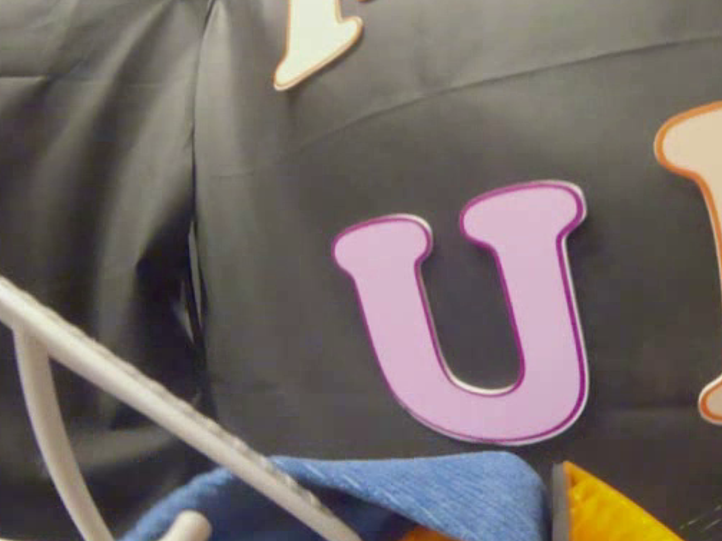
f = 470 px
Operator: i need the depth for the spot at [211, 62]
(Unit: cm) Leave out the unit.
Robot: 79.9
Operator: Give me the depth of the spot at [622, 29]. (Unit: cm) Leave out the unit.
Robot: 32.0
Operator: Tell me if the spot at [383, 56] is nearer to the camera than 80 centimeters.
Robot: Yes.
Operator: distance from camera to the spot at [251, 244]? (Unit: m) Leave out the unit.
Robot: 0.664
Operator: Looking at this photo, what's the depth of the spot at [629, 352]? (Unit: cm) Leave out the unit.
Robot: 33.6
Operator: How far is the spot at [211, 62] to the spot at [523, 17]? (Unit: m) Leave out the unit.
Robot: 0.650
